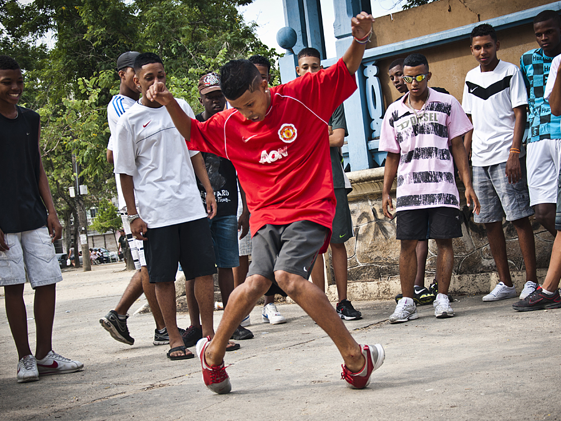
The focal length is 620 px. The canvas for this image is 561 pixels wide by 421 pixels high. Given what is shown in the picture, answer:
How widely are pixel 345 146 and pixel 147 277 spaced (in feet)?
10.2

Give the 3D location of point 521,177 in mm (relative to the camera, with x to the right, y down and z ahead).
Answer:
(2054, -285, 5219)

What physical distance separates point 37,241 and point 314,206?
2.20 m

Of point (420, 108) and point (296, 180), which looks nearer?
point (296, 180)

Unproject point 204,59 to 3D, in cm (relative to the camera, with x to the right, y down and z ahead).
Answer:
(-212, -422, 1755)

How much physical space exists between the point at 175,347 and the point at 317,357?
106cm

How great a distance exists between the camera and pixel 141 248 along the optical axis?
4.99m

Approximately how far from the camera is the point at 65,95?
22.3 m

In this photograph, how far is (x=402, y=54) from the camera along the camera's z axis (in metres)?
6.64

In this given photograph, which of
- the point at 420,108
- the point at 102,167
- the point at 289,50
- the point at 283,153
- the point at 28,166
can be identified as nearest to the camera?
the point at 283,153

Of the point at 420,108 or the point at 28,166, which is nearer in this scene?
the point at 28,166

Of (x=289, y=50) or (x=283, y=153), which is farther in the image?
(x=289, y=50)

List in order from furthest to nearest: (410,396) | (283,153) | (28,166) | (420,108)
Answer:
(420,108)
(28,166)
(283,153)
(410,396)

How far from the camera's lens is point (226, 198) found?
16.6 feet

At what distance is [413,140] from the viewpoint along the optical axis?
522 cm

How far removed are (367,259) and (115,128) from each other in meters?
3.22

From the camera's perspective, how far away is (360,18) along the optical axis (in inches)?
121

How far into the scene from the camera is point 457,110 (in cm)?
522

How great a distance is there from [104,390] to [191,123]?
1.58 metres

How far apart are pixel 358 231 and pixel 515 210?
5.97 ft

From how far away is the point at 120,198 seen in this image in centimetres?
513

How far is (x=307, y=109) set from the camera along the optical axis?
10.5 feet

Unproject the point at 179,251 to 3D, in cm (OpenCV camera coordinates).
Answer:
(-69, 28, 429)
